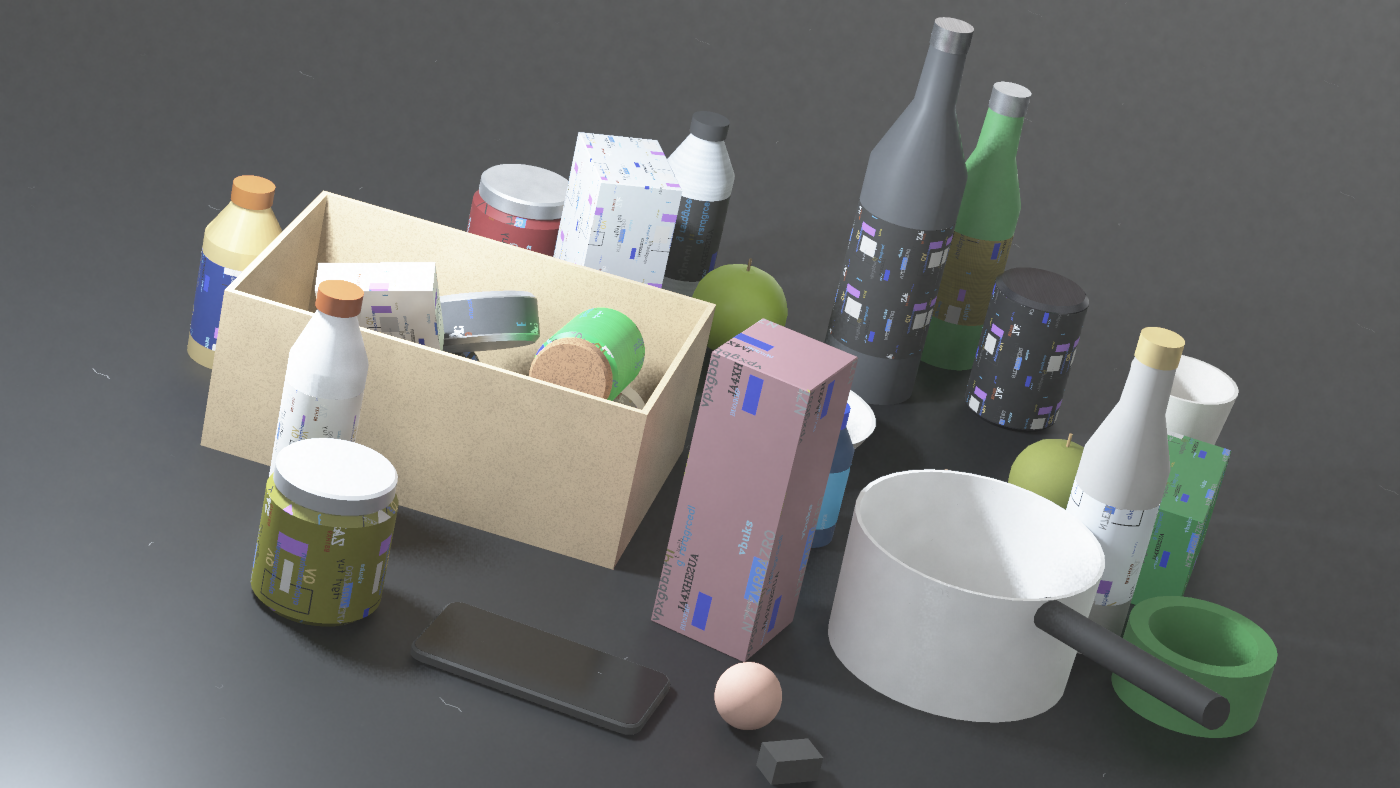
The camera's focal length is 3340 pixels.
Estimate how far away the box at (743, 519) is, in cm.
220.6
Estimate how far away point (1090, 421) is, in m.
2.631
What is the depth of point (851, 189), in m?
2.960
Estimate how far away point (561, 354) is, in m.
2.273
